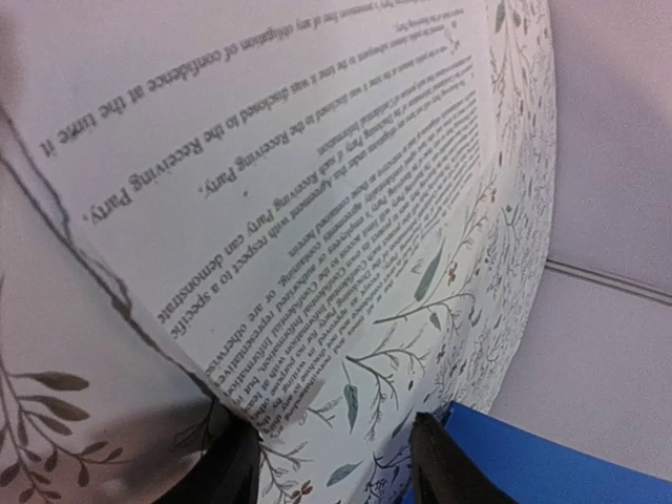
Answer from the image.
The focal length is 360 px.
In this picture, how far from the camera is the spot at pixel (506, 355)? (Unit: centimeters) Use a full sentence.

The distance between the lens and the spot at pixel (506, 355) is 59.9 cm.

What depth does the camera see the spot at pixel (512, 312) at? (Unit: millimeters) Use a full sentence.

The spot at pixel (512, 312) has a depth from the camera of 490 mm.

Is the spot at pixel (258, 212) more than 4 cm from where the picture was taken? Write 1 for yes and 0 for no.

1

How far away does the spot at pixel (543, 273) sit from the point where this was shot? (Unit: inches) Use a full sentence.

The spot at pixel (543, 273) has a depth from the camera of 34.2 in.

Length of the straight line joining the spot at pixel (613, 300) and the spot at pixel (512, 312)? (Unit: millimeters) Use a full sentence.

Measured point to point, the spot at pixel (613, 300) and the spot at pixel (512, 312) are 529 mm apart.

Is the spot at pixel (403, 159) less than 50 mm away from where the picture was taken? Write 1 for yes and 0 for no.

0

